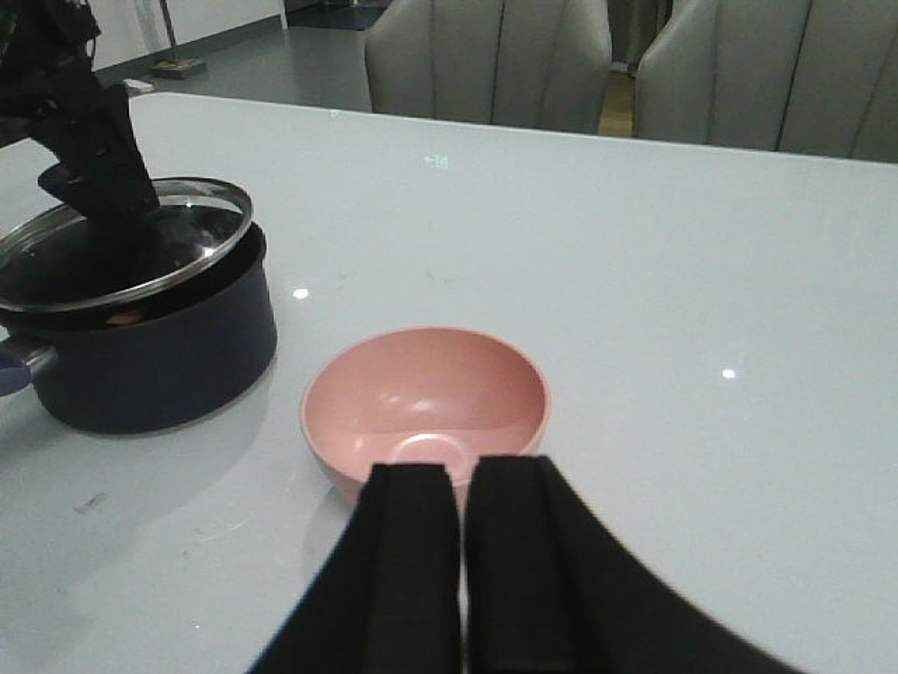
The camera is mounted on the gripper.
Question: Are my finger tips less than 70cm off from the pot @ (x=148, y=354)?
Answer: Yes.

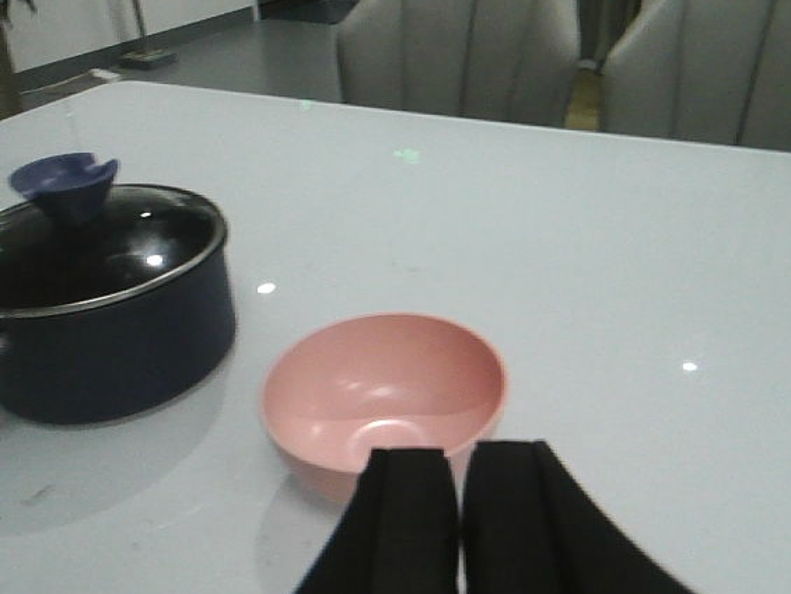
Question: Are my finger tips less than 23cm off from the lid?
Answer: No.

